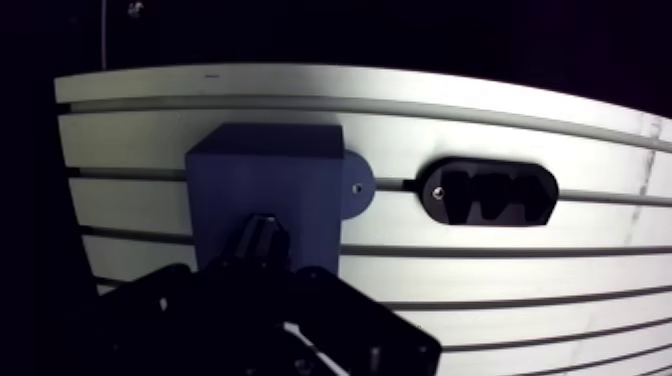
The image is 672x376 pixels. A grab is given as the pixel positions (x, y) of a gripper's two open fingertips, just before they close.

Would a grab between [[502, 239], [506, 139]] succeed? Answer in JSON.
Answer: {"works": true}

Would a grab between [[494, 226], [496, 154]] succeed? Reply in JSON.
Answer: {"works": true}

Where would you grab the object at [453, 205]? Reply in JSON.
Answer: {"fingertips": [[497, 151], [508, 228]]}

